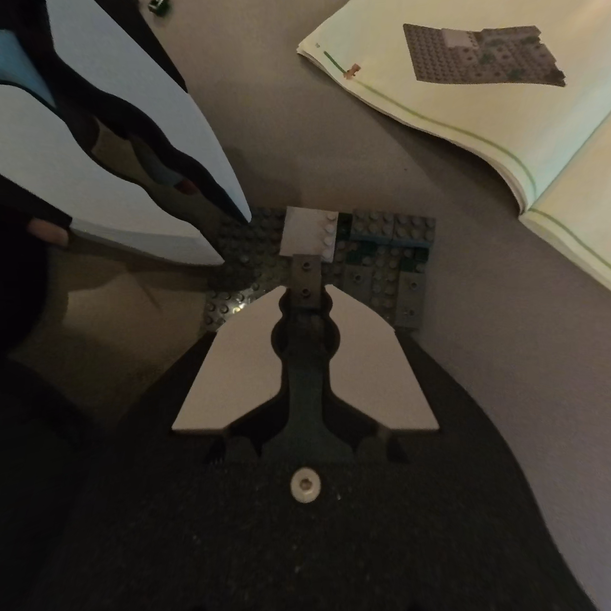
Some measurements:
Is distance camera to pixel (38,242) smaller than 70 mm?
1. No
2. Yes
1.
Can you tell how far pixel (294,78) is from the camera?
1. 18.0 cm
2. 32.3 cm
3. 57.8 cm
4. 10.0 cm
1.
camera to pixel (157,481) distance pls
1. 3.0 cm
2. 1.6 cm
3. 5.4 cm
3.
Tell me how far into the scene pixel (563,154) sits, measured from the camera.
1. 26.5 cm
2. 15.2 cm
2.
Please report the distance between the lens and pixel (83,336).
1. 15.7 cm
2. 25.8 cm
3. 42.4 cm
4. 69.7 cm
1.
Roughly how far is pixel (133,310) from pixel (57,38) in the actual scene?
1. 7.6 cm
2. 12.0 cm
2.
